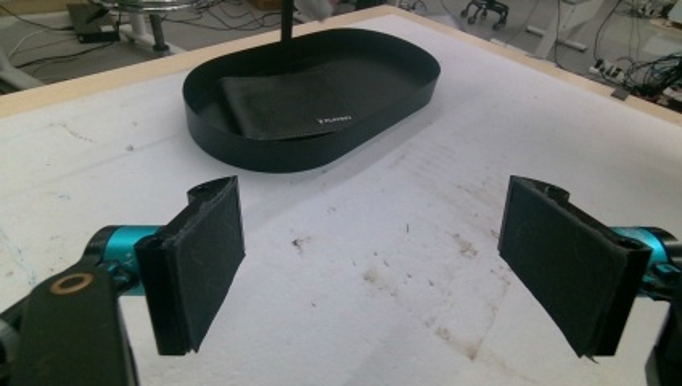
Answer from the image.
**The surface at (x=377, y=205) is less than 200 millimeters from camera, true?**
No.

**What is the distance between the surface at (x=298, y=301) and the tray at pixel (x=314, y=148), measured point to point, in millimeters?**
119 millimeters.

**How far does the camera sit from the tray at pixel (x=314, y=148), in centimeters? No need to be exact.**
27 centimeters.

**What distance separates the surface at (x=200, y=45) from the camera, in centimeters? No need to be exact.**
192 centimeters.

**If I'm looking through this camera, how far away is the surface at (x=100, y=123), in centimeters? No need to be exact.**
28 centimeters.

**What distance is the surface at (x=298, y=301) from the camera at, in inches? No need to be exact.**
8 inches.

